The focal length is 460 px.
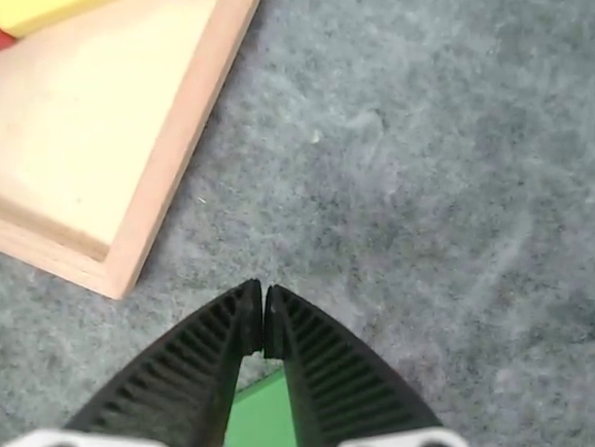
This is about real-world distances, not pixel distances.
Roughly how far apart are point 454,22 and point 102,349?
0.155 m

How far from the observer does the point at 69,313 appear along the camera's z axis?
154 millimetres

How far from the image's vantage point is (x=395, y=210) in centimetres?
15.1

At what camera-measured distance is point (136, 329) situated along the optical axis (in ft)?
0.508

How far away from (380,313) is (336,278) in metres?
0.019

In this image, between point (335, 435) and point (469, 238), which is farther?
point (469, 238)

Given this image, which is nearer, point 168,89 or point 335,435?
point 335,435

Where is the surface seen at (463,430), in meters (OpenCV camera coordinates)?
(0.057, 0.071, 0.160)

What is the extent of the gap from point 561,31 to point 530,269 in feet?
0.249

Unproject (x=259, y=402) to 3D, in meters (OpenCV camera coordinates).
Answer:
(-0.012, 0.056, 0.147)

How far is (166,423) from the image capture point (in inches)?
3.16

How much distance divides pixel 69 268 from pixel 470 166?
0.131 m

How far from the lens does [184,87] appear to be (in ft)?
0.460

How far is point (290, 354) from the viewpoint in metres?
0.105

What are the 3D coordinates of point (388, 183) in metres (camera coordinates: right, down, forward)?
(0.029, -0.013, 0.149)

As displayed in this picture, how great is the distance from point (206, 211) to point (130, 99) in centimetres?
4.2

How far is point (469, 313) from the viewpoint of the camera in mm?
156

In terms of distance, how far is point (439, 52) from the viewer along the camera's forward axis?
145 mm

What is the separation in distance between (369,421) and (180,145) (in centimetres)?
9.7

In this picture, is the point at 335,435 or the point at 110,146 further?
the point at 110,146

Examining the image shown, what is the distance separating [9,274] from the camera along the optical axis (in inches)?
5.97
